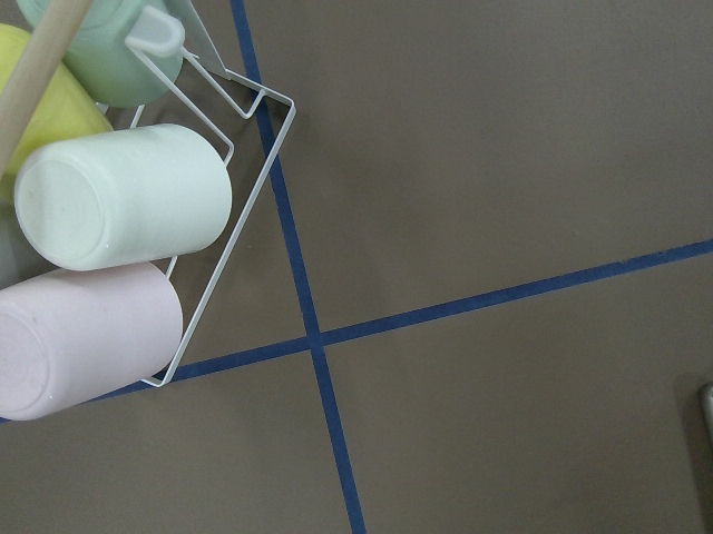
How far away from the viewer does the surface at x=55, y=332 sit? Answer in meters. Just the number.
0.221

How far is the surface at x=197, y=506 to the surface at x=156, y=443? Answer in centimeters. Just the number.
5.4

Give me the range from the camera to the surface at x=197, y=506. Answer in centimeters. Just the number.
37.1

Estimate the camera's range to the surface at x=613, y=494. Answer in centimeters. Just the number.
37.5

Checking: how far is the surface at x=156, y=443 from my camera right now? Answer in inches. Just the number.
14.7

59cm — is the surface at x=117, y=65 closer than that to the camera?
Yes

